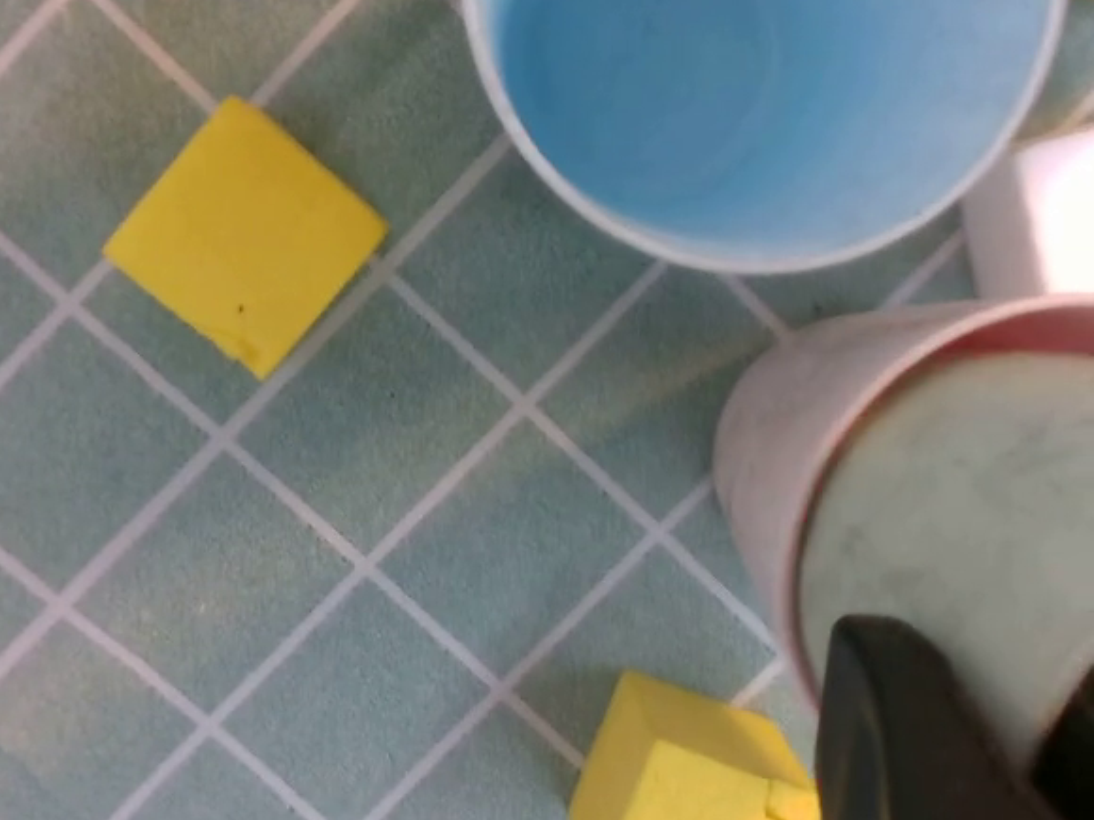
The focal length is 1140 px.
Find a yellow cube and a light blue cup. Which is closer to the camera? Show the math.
Yellow cube: pixel (246, 240), depth ≈ 19.9 cm
Light blue cup: pixel (747, 110), depth ≈ 23.0 cm
Compare the depths: 19.9 < 23.0
Answer: yellow cube
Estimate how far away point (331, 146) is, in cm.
23.3
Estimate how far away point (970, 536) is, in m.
0.115
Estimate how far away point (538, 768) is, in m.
0.250
